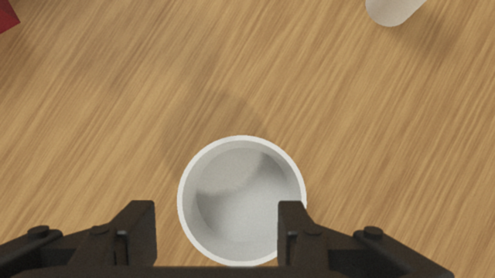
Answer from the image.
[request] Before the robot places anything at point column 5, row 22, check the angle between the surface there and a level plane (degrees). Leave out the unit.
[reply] 90
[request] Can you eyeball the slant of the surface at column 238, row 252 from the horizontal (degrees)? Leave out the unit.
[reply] 89
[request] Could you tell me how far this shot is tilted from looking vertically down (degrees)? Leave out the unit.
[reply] 6
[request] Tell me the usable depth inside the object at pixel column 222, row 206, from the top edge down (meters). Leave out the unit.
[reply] 0.038
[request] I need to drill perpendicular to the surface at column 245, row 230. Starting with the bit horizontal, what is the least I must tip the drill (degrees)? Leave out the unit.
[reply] 90
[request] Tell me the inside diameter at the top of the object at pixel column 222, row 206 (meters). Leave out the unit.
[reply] 0.061
